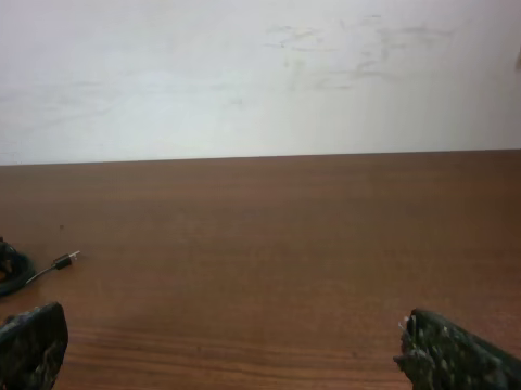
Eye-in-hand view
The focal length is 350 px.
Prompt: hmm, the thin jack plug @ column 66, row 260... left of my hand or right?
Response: left

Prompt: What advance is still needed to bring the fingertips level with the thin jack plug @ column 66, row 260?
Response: about 10.2 in

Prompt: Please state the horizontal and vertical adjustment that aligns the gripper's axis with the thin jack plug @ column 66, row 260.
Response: left by 7.8 in, then down by 6.5 in

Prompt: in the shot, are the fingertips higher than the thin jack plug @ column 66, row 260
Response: no

